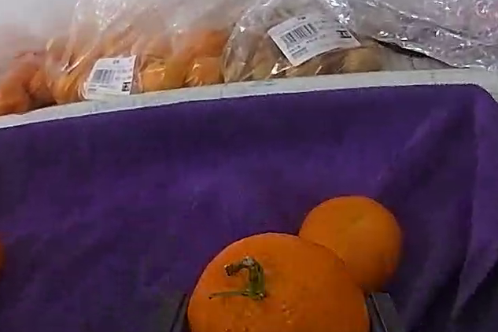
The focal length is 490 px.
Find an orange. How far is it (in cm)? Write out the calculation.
Location: (353, 227)
Edge pixels: (321, 204), (396, 267)
Span in pixels = √((396 − 321)² + (267 − 204)²) = 98 px
Real span ≈ 3.6 cm
Distance = focal length × real span ÷ span in pixels = 490 × 3.6 ÷ 98 = 18.0 cm
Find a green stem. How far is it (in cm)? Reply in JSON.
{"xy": [249, 266], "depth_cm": 10.2}
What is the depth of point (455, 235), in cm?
18.6
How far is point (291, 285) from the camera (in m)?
0.100
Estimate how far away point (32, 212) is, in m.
0.268
